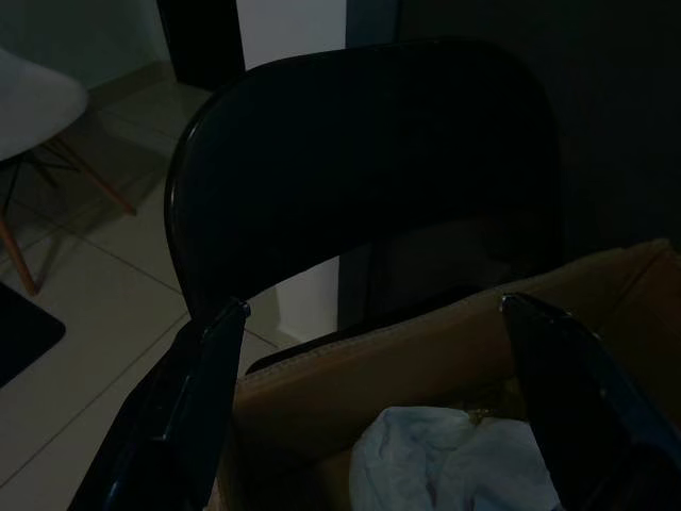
[request] Is the distance from the camera to the surface at (291, 66) greater than the distance to the surface at (360, 40)? Yes or no?
[reply] no
[request] Tell me the distance between the camera and the surface at (455, 418). Measure in centimeters.
[reply] The depth is 40.3 cm.
[request] Quick one: depth of the surface at (335, 197)? Measure in centimeters.
[reply] Roughly 40.3 cm.
[request] How far would I have to move to get from the surface at (291, 66) to the surface at (343, 85) in a straight line? Measure in centimeters.
[reply] I'd say 4.8 cm.
[request] How far from the camera would you say the surface at (343, 85) is? Measure in centimeters.
[reply] I'd say 38.4 cm.
[request] The surface at (335, 197) and the surface at (455, 418): distance? Measure in centimeters.
[reply] Somewhere around 23.3 cm.
[request] The surface at (360, 40) is how far from the surface at (304, 198)? Measure in centimeters.
[reply] Roughly 21.1 cm.
